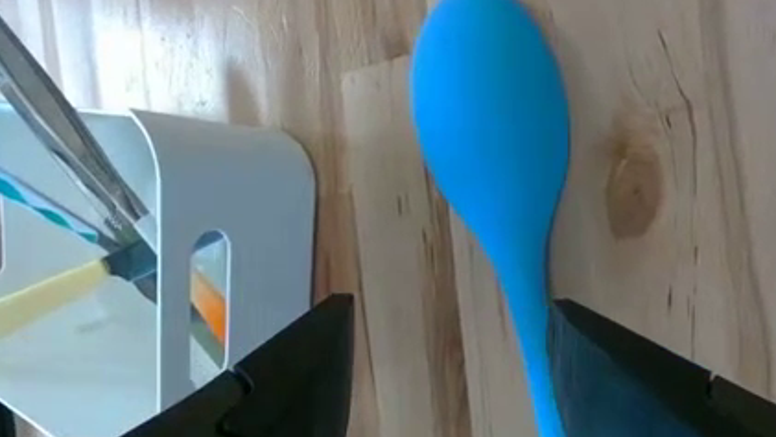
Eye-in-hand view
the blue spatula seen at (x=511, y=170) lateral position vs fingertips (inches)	1.1 right
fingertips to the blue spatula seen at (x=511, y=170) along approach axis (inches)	3.7
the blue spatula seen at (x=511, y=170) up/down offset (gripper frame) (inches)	0.3 up
